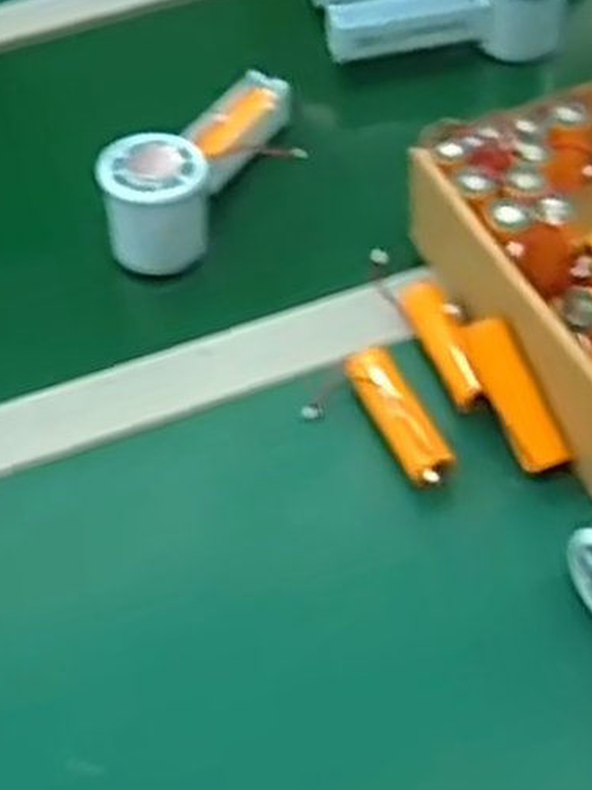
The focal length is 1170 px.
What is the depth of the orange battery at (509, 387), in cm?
54.2
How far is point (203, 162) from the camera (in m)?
0.645
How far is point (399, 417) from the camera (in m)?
0.549
